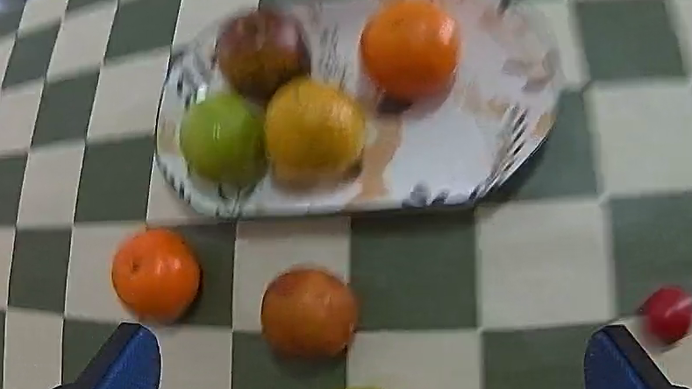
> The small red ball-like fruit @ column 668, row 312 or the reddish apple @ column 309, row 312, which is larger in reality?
The reddish apple
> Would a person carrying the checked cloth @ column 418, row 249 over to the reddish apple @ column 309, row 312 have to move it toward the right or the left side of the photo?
Left
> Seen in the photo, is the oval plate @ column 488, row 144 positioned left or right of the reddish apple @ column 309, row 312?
Right
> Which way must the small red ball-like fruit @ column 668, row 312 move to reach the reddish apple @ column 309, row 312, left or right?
Left
